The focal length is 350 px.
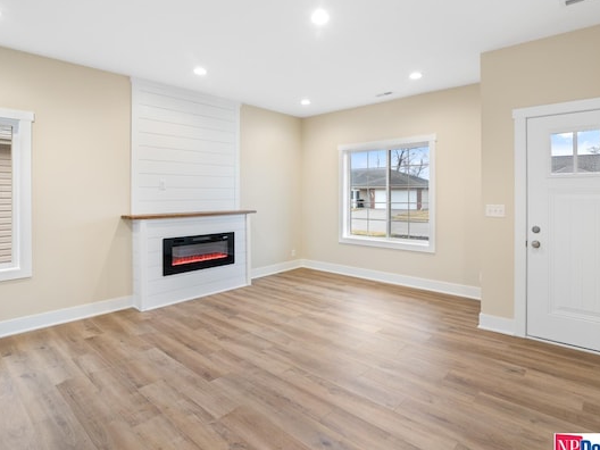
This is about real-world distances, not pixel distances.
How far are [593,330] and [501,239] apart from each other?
1048 mm

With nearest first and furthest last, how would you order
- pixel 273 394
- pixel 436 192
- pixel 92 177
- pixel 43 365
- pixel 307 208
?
pixel 273 394
pixel 43 365
pixel 92 177
pixel 436 192
pixel 307 208

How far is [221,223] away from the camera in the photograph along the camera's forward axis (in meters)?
5.06

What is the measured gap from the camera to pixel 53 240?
3.78 meters

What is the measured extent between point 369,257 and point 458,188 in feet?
5.73

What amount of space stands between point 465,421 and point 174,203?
13.4 feet

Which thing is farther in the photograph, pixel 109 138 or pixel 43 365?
pixel 109 138

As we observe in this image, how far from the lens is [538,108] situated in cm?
321

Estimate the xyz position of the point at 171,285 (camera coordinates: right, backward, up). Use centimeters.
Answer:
(-166, -452, -78)

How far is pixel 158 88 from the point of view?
4535 millimetres

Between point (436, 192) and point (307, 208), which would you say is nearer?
point (436, 192)

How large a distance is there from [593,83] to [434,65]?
149cm

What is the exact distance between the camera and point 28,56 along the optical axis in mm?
3568

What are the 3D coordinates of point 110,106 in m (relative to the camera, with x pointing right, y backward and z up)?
(-2.25, -4.15, 1.42)

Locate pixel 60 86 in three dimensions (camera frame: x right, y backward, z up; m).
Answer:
(-2.59, -3.77, 1.50)

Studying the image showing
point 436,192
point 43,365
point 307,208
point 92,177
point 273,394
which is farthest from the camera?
point 307,208

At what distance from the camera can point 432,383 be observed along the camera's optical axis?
8.36 feet

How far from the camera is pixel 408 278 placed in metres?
5.25

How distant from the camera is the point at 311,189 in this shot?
6.54 metres

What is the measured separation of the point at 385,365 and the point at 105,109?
13.4 ft

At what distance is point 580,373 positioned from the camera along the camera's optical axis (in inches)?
106

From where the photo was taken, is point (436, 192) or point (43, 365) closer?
point (43, 365)

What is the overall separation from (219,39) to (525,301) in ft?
12.7
